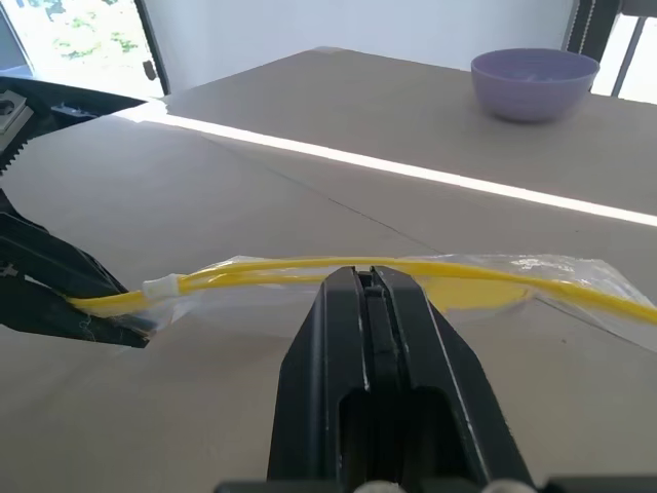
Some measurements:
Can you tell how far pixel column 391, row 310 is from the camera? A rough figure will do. About 7 cm.
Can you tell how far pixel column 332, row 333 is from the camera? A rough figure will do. About 7 cm.
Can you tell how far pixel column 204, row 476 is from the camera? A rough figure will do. About 19 cm.
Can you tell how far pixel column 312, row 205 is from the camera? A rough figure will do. About 36 cm.
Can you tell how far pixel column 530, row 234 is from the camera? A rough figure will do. About 31 cm.
